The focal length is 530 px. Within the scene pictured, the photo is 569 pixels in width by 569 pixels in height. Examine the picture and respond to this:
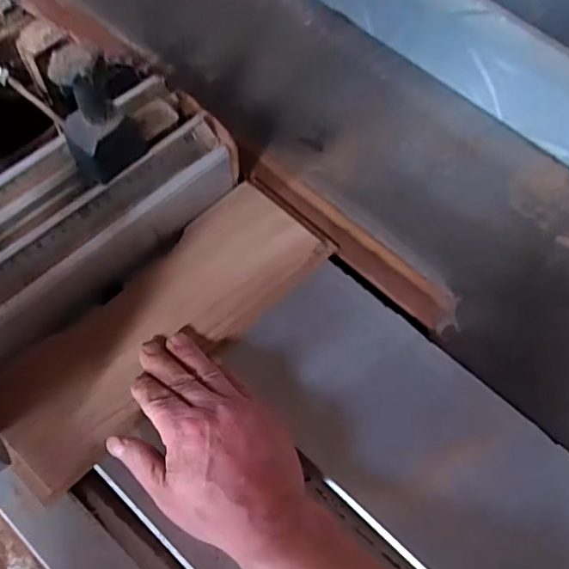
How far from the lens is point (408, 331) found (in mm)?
425

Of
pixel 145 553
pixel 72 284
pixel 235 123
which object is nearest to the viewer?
pixel 145 553

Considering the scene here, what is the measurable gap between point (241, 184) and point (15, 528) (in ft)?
1.061

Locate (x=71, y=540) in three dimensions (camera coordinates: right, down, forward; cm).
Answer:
(-14.4, 17.3, 33.1)

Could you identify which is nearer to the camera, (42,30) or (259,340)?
(259,340)

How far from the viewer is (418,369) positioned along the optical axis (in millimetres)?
407

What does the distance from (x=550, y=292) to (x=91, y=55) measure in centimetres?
38.0

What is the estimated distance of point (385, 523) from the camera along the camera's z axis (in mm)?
345

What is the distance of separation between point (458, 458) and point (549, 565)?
0.301 feet

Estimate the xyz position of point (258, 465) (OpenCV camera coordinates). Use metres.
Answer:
(-0.016, 0.113, 0.312)

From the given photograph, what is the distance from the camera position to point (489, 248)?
469 millimetres

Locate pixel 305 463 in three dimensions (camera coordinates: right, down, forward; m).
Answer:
(0.016, 0.135, 0.378)

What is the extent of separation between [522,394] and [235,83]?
0.386 metres

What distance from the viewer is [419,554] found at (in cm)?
33.4

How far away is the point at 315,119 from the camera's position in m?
0.535

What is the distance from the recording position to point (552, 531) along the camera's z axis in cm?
34.4

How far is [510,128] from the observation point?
543 mm

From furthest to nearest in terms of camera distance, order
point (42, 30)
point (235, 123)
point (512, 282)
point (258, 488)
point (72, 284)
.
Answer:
point (42, 30) → point (235, 123) → point (512, 282) → point (72, 284) → point (258, 488)

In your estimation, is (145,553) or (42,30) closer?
(145,553)

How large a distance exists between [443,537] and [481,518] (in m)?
0.031

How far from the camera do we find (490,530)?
0.340m

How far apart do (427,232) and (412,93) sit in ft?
0.522

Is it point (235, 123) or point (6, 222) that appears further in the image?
point (235, 123)
